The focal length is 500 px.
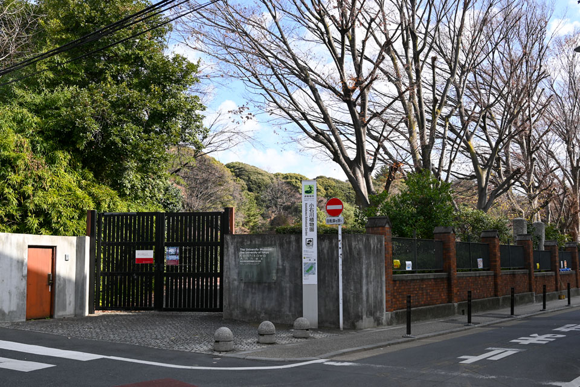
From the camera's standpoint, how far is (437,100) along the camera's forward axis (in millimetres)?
22453

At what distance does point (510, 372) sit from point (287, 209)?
2047 inches

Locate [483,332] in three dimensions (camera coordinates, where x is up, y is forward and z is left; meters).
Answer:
(-3.67, 13.29, -5.08)

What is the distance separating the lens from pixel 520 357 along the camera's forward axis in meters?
9.32

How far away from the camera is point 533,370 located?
8.12m

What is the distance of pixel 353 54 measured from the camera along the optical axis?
65.4ft

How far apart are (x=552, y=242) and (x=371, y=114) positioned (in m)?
14.6

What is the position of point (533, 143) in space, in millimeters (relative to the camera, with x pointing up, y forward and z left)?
(3030, 30297, -14640)

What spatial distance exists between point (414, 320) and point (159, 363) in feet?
29.1

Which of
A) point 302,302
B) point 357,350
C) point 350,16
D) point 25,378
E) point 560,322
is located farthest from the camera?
point 350,16

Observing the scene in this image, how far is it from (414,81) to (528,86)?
759 centimetres

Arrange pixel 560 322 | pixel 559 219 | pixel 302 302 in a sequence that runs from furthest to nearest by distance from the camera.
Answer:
pixel 559 219
pixel 560 322
pixel 302 302

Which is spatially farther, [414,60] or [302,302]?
[414,60]

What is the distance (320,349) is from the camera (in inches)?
394

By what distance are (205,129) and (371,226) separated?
33.1 ft

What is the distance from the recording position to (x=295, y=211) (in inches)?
2318

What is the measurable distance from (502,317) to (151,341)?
492 inches

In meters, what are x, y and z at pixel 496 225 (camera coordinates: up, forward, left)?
(-1.54, 23.97, -9.80)

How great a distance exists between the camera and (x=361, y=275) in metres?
12.9

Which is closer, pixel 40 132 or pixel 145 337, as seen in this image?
pixel 145 337

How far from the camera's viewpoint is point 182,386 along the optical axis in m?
6.84

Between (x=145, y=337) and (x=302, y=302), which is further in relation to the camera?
(x=302, y=302)

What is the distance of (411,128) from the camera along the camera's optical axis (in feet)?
72.5
